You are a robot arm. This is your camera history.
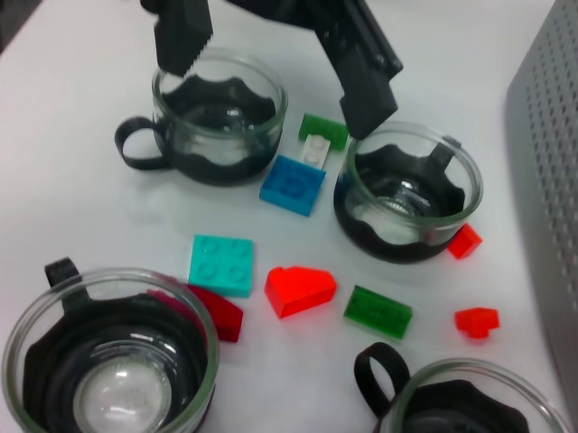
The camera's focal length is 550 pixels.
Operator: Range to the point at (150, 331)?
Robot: The range from the camera to the point at (150, 331) is 9.6 in.
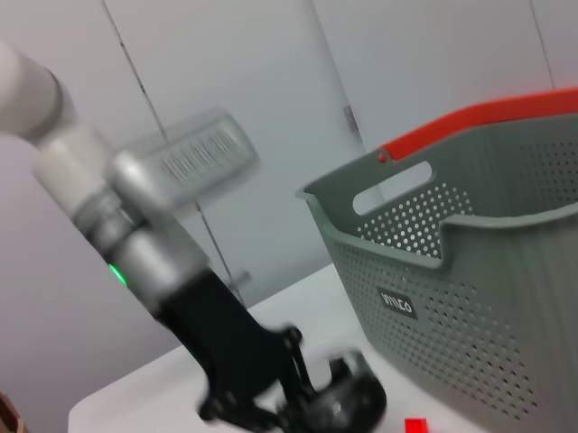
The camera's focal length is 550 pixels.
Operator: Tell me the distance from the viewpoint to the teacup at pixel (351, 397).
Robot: The distance between the lens and the teacup at pixel (351, 397) is 15.7 in.
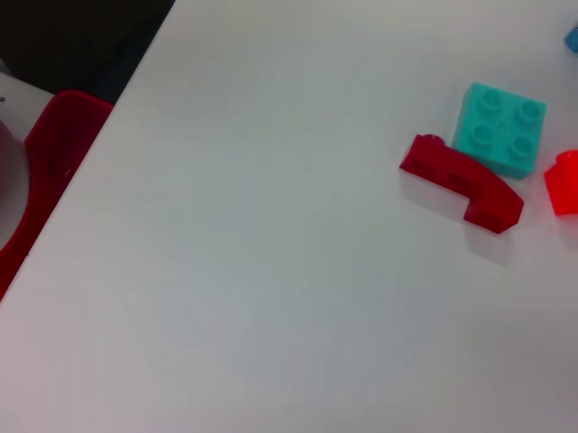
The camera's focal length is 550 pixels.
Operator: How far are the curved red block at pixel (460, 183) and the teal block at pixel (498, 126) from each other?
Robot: Taking depth into account, the curved red block at pixel (460, 183) and the teal block at pixel (498, 126) are 1.1 in apart.
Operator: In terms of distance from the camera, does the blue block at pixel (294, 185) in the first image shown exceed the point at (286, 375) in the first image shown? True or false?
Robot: True.
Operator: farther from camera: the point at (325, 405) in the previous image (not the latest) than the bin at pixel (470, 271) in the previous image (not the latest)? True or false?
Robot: True.
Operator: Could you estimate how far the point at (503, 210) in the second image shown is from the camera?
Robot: The depth of the point at (503, 210) in the second image shown is 26.4 in.
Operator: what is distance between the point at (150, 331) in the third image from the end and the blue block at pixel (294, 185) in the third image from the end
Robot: The vector from the point at (150, 331) in the third image from the end to the blue block at pixel (294, 185) in the third image from the end has a length of 4.8 in.
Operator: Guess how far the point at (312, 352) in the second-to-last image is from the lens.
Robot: The point at (312, 352) in the second-to-last image has a depth from the camera of 25.7 in.
